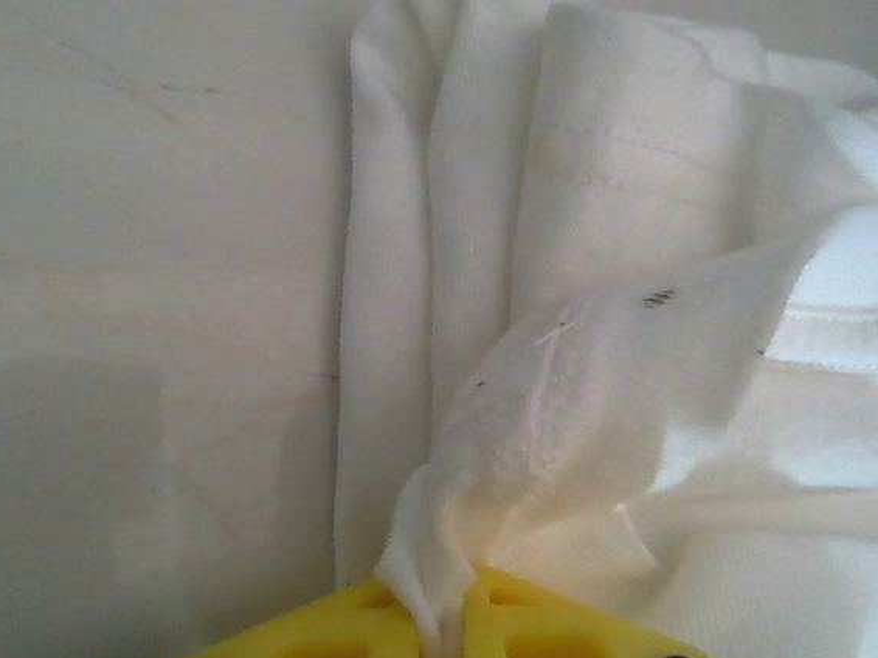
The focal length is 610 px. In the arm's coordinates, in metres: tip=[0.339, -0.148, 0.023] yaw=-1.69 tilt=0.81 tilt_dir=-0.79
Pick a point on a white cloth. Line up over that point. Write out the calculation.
White cloth: at (556, 404)
Where the gripper would land: (419, 591)
Gap right in the picture ≈ 0.025 m
Gap up in the picture ≈ 0.031 m
Picture right, in the arm's axes = (cos(yaw), sin(yaw)) = (cos(-1.69), sin(-1.69)) = (-0.119, -0.993)
Picture up, in the arm's axes = (-sin(yaw), cos(yaw)) = (0.993, -0.119)
Move = gap right × picture right + gap up × picture up = 0.025 × (-0.119, -0.993) + 0.031 × (0.993, -0.119) = (0.028, -0.029) m
New position = tip + move = (0.339, -0.148) + (0.028, -0.029) = (0.367, -0.177) m
Distance to move = √(0.028² + (-0.029)²) = 0.040 m
Lined up to begin with (within 0.02 m)? 0.040 ≥ 0.02, so no
